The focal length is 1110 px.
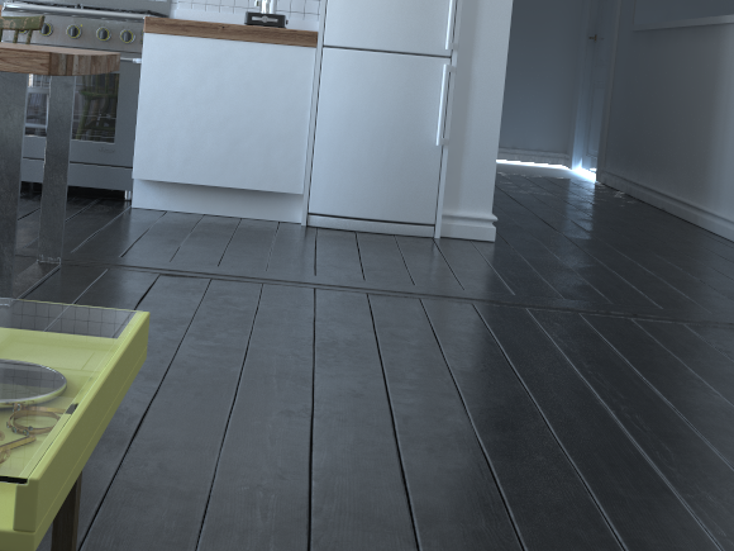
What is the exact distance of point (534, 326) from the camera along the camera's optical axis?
3.54 metres

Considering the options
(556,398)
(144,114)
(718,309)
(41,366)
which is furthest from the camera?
(41,366)

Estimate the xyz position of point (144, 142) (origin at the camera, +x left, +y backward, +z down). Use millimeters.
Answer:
(1002, -4951, -593)

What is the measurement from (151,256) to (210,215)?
43.6 inches

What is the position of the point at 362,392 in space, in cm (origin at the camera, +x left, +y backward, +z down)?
(1, -266, 27)

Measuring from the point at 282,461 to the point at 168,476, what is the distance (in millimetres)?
238

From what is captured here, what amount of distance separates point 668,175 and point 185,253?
13.1ft

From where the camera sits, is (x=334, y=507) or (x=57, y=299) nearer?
(x=334, y=507)

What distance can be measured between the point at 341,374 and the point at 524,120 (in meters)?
7.42

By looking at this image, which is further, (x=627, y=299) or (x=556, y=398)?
(x=627, y=299)

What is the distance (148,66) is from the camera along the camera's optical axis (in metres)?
4.88

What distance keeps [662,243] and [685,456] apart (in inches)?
130

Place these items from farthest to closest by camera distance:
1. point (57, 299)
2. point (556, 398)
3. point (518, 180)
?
point (518, 180) → point (57, 299) → point (556, 398)

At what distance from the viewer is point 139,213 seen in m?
4.94

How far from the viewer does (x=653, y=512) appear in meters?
2.14

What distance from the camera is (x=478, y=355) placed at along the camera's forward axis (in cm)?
312

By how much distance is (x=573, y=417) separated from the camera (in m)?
2.66

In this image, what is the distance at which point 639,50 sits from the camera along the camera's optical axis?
7.90 meters

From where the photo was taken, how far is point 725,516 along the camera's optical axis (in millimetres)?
2169

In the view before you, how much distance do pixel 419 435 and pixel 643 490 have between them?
17.8 inches

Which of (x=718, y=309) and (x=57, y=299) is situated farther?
(x=718, y=309)

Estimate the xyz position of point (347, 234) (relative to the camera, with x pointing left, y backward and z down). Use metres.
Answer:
(0.09, -4.92, -0.18)

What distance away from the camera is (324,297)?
3628 mm
